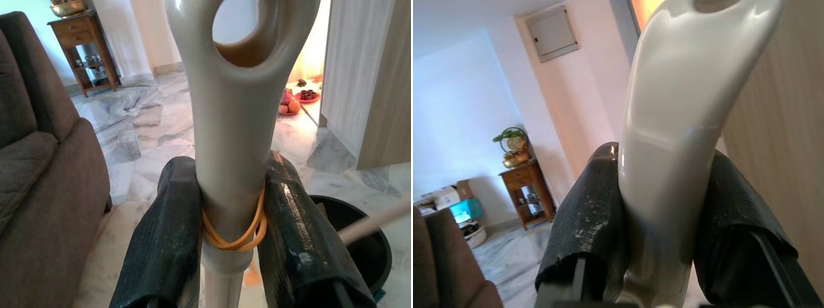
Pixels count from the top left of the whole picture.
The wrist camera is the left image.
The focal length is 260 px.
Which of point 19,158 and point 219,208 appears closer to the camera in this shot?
point 219,208

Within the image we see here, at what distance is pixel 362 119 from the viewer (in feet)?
3.493

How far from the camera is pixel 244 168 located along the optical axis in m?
0.066

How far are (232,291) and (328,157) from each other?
129.2 centimetres

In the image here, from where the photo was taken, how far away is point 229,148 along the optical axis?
6.3cm

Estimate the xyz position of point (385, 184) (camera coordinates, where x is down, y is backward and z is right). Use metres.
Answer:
(0.130, -1.084, 0.735)

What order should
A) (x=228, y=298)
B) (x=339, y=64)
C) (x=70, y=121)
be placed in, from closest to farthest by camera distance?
(x=228, y=298) < (x=70, y=121) < (x=339, y=64)

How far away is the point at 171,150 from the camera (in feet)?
5.085

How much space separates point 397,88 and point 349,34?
29.9 cm

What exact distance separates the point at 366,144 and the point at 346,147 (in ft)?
0.565

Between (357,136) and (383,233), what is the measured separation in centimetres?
62.5

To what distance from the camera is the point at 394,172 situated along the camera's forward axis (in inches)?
44.57

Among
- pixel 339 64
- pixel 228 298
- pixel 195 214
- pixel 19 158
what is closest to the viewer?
pixel 195 214

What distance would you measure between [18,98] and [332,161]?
1.277 metres

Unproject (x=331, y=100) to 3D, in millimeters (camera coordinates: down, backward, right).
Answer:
(-262, -1307, 616)

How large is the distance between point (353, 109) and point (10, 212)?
125.1cm

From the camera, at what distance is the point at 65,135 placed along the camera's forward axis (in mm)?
905

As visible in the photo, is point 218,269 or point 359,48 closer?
point 218,269

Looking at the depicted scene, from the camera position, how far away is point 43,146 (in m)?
0.828

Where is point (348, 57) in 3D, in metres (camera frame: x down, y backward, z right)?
(-0.399, -1.100, 0.589)

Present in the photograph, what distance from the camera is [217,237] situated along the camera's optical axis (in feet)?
0.253

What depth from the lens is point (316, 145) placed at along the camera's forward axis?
4.509 ft
